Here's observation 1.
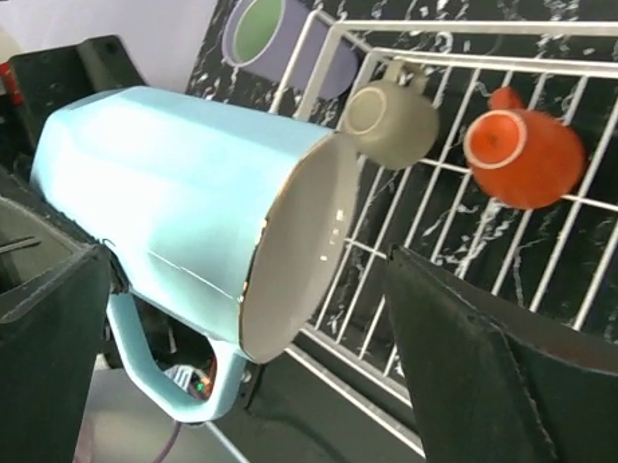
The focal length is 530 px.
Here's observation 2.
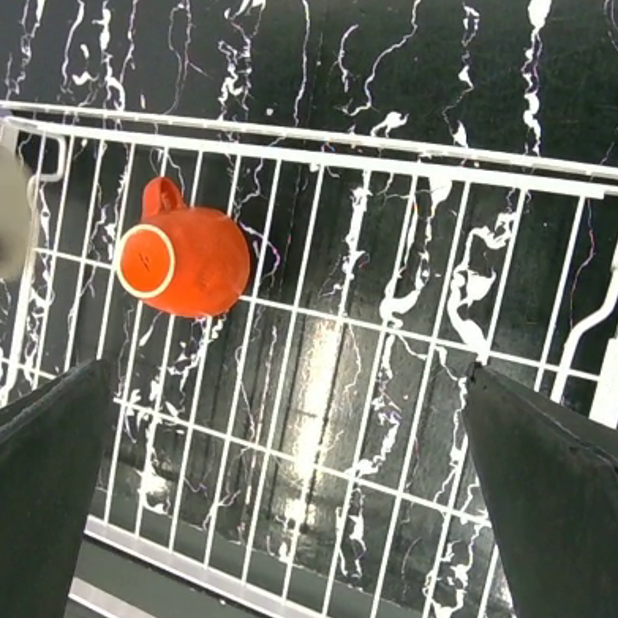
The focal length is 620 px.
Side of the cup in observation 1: right.
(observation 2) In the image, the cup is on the left.
